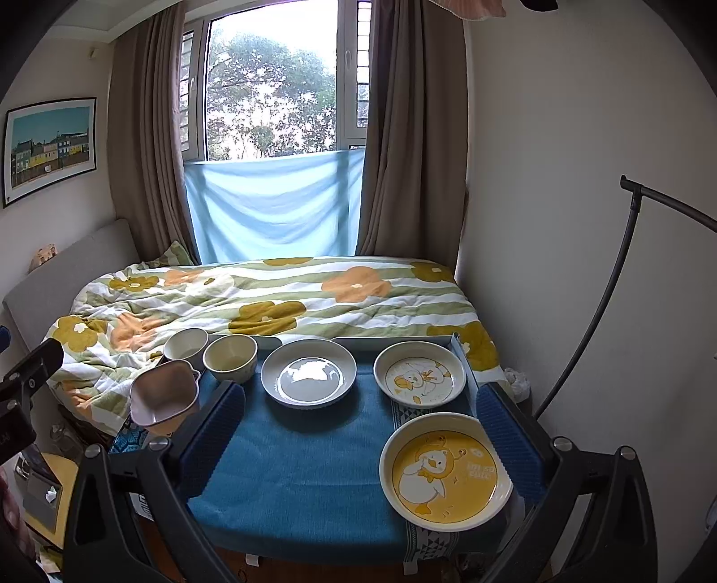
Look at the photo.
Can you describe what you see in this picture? I see a bedroom with a flower-patterned bed by a window, and in front of it a table with a blue cloth holding several bowls and plates.
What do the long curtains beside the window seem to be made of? Fabric.
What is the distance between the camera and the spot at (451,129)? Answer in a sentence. Relative to the camera, the spot at (451,129) sits at a depth of 116 cm.
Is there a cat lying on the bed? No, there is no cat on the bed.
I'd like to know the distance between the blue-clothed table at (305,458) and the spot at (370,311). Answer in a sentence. Taking depth into account, the blue-clothed table at (305,458) and the spot at (370,311) are 73 cm apart.
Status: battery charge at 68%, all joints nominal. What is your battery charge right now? My battery charge is at 68%.
